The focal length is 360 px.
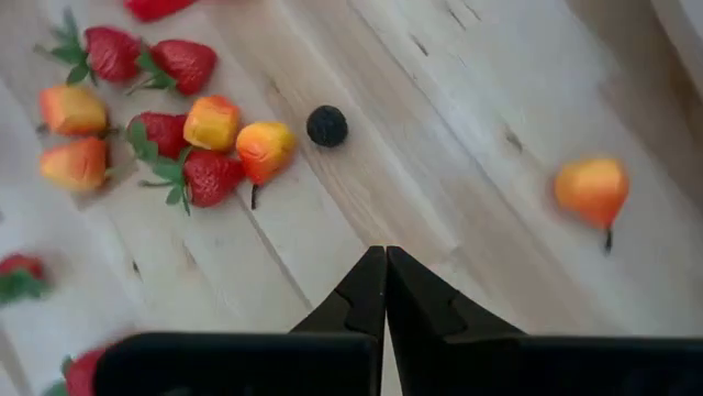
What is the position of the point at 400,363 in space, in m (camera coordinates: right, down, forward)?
(0.012, 0.039, 0.085)

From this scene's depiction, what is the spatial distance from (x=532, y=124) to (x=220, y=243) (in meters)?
0.191

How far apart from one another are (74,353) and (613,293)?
308 millimetres

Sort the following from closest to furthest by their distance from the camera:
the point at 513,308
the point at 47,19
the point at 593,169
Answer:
the point at 593,169 < the point at 513,308 < the point at 47,19

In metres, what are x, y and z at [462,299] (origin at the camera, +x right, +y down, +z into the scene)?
(0.022, 0.020, 0.070)

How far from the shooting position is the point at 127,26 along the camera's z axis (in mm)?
229

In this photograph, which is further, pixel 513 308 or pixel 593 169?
pixel 513 308

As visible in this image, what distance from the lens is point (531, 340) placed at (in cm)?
3.5

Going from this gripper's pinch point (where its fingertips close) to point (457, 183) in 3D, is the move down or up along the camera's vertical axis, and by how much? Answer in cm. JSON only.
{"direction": "up", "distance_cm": 2.7}

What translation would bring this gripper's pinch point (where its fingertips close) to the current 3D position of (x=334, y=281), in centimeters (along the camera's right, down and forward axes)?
(-2.0, 2.8, 9.1)

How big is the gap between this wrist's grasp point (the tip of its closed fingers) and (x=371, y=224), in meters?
0.093

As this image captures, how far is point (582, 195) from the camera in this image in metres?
0.169

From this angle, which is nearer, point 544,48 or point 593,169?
point 593,169

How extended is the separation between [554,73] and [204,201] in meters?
0.206

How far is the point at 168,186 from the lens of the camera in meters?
0.216

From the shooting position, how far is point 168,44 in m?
0.196

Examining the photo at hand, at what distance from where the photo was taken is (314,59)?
8.45 inches

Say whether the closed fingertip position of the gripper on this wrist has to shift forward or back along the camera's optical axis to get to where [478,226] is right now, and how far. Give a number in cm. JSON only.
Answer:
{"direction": "forward", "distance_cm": 8.7}

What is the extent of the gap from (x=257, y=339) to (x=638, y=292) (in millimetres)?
221

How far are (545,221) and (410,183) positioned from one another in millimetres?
76

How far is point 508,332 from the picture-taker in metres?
0.057

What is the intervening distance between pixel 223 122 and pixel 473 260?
15.6cm

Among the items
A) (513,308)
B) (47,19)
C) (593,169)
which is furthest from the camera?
(47,19)

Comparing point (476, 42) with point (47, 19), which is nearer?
point (476, 42)

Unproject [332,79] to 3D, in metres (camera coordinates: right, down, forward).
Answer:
(-0.012, -0.071, 0.212)

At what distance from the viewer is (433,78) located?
206mm

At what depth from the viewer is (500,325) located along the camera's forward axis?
0.061 meters
